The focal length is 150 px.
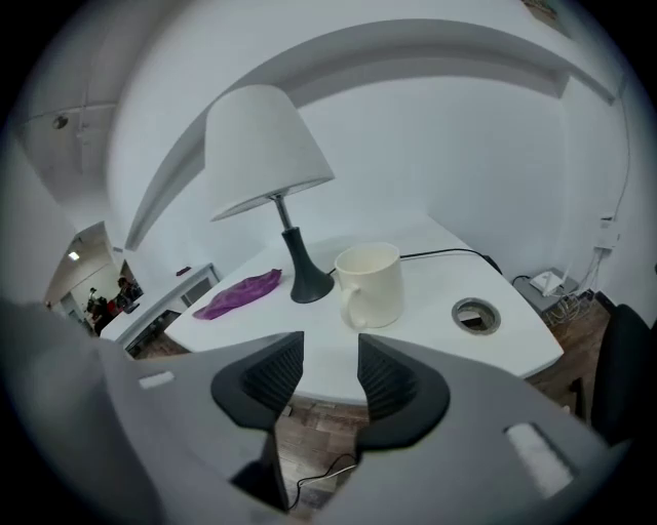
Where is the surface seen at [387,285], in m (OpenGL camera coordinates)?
(0.063, -0.031, -0.167)

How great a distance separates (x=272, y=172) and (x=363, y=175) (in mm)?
468

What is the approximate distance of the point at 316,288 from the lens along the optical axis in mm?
288

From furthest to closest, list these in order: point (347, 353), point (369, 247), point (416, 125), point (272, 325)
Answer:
point (416, 125) > point (272, 325) > point (369, 247) > point (347, 353)

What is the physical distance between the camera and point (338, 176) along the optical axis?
552 millimetres

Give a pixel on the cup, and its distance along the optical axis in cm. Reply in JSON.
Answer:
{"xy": [370, 285], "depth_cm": 16.4}

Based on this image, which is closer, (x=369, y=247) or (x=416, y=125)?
(x=369, y=247)

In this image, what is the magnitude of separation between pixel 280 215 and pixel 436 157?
0.572 metres

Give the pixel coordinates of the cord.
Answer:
(441,250)

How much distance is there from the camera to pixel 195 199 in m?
0.762

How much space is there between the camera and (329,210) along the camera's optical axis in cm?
61.9

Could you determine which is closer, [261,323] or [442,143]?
[261,323]

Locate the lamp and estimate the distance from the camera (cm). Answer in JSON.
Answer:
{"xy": [268, 154], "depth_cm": 15.3}

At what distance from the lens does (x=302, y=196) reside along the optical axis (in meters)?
0.616

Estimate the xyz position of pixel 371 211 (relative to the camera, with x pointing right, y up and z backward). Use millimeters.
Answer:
(154, 183, -581)

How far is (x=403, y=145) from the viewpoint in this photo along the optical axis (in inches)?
17.47

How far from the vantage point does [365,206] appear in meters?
0.578

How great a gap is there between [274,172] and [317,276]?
195mm

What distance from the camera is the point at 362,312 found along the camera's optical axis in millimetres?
183

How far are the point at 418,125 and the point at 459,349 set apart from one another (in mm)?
646
